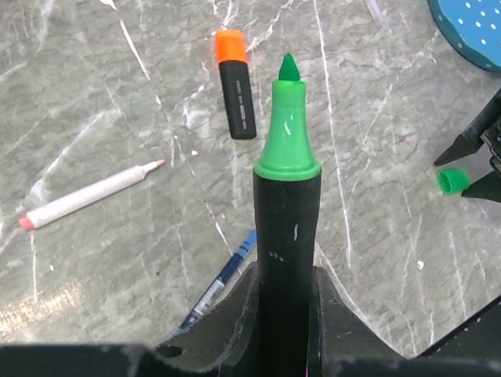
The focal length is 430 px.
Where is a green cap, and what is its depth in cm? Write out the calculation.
Location: (452, 180)
Edge pixels: (439, 184), (467, 176)
Span in pixels = √((467 − 439)² + (184 − 176)²) = 29 px
Physical span ≈ 3.3 cm
Depth = focal length × physical span / span in pixels = 430 × 3.3 / 29 = 48.9 cm
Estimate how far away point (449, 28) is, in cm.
53.1
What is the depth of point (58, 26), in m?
0.353
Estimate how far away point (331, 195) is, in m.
0.412
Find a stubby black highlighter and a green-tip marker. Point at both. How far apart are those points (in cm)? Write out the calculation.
Stubby black highlighter: at (230, 45), depth ≈ 39.4 cm
Green-tip marker: at (287, 167), depth ≈ 9.9 cm
Offset across the image ≈ 16.8 cm
Depth offset = 39.4 − 9.9 = 29.5 cm
Distance = √(offset across the image² + depth offset²) = √(16.8² + 29.5²) = 33.9 cm
